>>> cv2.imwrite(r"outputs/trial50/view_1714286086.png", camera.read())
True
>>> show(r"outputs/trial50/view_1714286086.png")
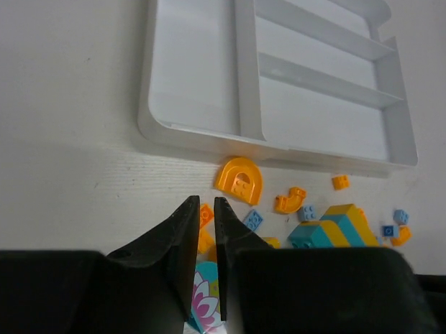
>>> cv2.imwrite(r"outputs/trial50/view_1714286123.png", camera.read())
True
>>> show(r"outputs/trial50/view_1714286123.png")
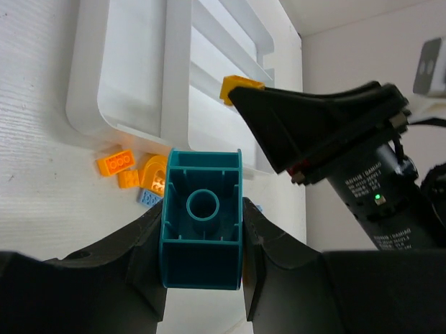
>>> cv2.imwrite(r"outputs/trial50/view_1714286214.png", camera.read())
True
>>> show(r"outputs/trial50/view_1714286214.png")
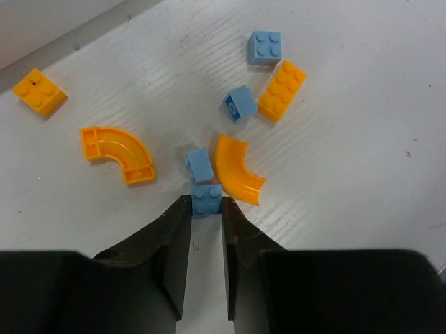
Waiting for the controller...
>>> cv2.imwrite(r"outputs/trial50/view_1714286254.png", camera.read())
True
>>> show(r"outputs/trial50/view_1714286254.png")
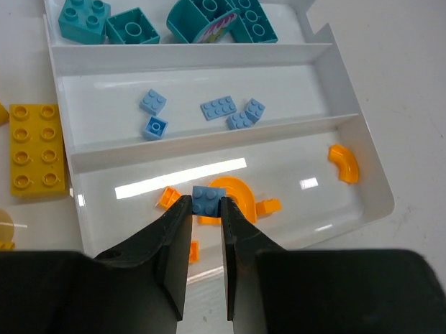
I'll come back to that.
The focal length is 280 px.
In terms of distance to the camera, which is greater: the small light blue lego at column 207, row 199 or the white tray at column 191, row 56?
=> The white tray is farther.
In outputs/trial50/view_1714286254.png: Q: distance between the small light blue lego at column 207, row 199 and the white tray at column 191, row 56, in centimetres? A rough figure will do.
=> approx 15 centimetres
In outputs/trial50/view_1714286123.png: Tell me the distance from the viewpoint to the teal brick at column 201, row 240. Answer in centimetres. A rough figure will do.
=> Somewhere near 11 centimetres.
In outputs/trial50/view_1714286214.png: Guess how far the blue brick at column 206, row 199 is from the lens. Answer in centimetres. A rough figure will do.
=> That's 15 centimetres.
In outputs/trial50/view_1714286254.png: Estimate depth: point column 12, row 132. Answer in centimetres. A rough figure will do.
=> The depth is 18 centimetres.
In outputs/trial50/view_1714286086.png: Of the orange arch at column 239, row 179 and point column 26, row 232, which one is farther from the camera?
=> The orange arch at column 239, row 179 is more distant.
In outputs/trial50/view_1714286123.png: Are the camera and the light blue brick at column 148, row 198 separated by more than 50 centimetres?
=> No
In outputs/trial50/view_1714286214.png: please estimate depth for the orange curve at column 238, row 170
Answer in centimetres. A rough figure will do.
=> Roughly 15 centimetres from the viewpoint.
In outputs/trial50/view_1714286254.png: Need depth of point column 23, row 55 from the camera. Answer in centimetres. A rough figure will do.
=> I'd say 22 centimetres.
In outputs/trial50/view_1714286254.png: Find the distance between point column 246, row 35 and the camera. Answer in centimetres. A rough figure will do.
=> Approximately 27 centimetres.
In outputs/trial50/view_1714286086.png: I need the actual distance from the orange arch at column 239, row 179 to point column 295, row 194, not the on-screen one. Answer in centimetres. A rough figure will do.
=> Straight line: 7 centimetres.
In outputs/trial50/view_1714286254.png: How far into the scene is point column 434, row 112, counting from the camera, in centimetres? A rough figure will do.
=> About 38 centimetres from the camera.
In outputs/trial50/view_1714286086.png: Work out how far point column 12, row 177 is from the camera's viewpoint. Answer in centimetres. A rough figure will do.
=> Depth: 20 centimetres.
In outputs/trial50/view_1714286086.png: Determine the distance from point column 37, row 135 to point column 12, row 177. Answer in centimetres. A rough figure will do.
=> Roughly 4 centimetres in a straight line.
